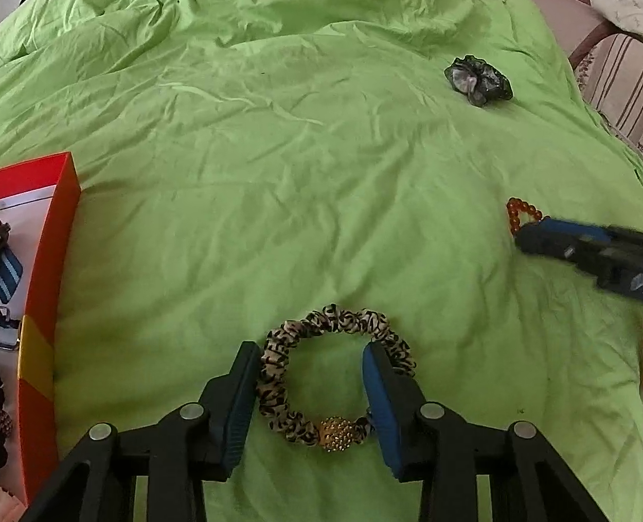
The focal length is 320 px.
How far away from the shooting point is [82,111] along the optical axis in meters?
0.207

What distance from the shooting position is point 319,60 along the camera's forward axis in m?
0.311

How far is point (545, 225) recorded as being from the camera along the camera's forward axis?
15.9 cm

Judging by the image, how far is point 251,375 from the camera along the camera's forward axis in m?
0.094

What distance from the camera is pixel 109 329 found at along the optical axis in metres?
0.109

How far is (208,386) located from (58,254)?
108mm

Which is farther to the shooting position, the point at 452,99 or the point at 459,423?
the point at 452,99

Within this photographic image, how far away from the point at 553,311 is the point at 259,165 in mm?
205

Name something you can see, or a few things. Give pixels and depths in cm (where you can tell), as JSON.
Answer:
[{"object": "red-walled tray", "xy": [53, 254], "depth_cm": 10.9}, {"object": "leopard-print scrunchie", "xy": [312, 378], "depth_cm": 11.3}, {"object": "green bedspread", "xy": [290, 157], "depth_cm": 19.4}, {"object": "striped sofa", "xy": [633, 79]}, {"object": "bracelet", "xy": [519, 207]}]

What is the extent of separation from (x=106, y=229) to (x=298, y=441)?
0.139 m

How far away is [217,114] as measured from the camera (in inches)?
8.56

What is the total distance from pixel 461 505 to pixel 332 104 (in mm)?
276

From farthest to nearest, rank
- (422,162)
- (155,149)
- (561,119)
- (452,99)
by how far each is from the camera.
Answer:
1. (561,119)
2. (452,99)
3. (422,162)
4. (155,149)

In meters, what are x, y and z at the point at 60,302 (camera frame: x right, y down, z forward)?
(-0.120, 0.018, 0.109)

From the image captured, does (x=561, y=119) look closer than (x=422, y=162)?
No

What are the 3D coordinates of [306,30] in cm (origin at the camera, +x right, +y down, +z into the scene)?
(-1.8, -31.6, 34.8)

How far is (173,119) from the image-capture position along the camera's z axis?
8.22 inches

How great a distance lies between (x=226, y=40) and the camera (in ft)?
1.072
